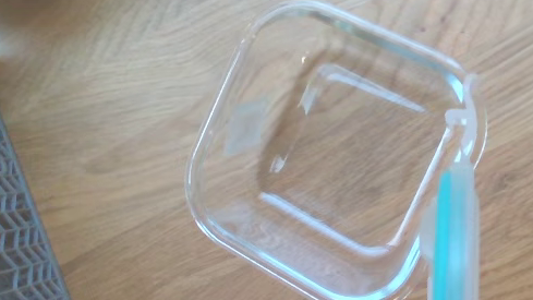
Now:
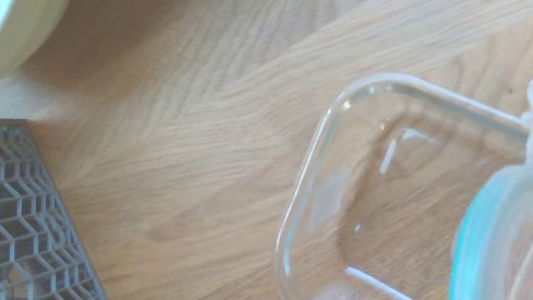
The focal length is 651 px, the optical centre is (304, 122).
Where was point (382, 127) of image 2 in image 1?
[302, 60]
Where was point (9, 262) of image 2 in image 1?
out of view
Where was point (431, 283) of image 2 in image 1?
[342, 211]
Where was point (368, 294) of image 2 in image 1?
[285, 224]
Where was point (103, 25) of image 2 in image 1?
out of view
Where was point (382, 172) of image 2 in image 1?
[302, 107]
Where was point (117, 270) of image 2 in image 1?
[54, 201]
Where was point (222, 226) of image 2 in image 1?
[154, 159]
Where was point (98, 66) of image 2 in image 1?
[48, 4]
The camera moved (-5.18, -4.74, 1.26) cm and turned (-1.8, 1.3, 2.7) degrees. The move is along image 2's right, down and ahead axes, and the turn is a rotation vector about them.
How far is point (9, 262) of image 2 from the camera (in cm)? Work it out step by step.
Same point in image 1: out of view, so can't triangulate
Depth by eye ~ 35.9 cm
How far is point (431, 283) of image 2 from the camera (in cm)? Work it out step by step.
Same point in image 1: (342, 211)
Lens distortion: small
Without the rotation = (342, 211) rotated by (1.8, -1.3, -2.7) degrees = (331, 189)
Shift in x = 331 - 431 = -100 px
Pixels from centre = 331 - 304 = 27 px
Depth = (focal length * move right - pixels from centre * move ahead) / shift = (651 * (-5.18) - 27 * 1.26) / (-100) = (-3372.18 - 34.02) / (-100) = -3406.2 / (-100) = 34.1 cm
